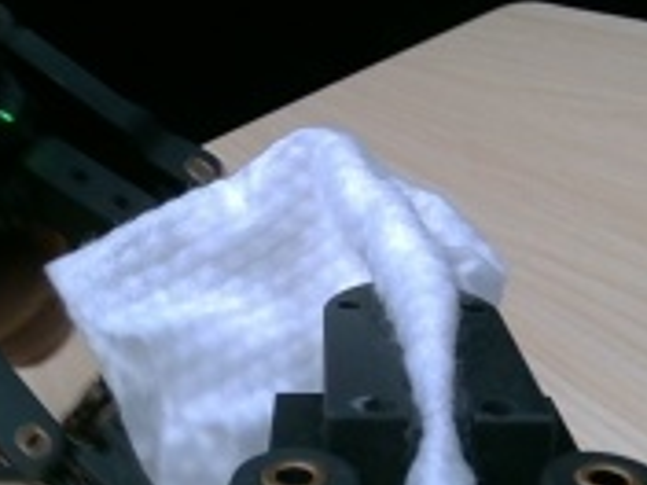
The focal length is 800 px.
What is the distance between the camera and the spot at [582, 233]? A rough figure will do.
36 cm
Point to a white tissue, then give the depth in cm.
[281, 292], 12 cm
